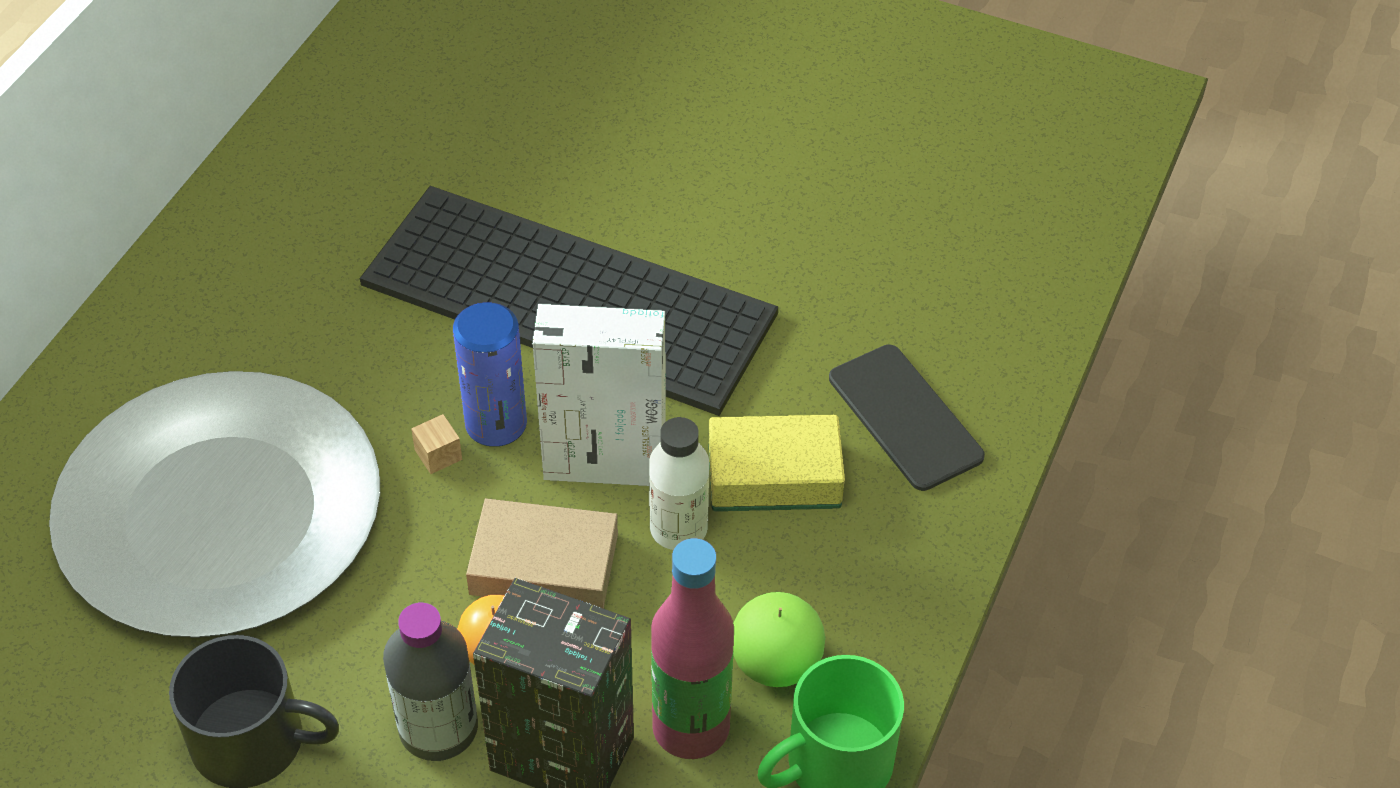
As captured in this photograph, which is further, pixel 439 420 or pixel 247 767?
pixel 439 420

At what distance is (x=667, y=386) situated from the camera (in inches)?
68.89

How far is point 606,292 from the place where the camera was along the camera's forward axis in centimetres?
181.3

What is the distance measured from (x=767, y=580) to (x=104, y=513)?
550 mm

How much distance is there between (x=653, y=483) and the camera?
160.6 cm

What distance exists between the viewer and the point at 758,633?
1.536 m

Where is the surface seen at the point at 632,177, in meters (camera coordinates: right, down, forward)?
(-0.065, -0.207, 1.928)

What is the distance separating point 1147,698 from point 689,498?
2.946 ft

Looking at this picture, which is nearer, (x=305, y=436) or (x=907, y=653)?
(x=907, y=653)

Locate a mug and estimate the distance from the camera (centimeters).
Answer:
(235, 701), 156.1 centimeters

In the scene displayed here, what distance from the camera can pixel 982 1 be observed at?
9.983 feet

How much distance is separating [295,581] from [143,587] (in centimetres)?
12.2

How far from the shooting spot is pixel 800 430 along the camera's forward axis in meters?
1.689

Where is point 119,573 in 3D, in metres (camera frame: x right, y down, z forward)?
(-0.469, 0.145, 1.627)

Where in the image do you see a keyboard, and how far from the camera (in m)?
(568,269), 1.830 m

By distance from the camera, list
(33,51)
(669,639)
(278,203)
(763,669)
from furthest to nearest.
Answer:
(278,203) > (33,51) > (763,669) > (669,639)

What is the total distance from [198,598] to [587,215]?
526 millimetres

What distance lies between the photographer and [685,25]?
81.35 inches

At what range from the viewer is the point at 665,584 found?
163.8cm
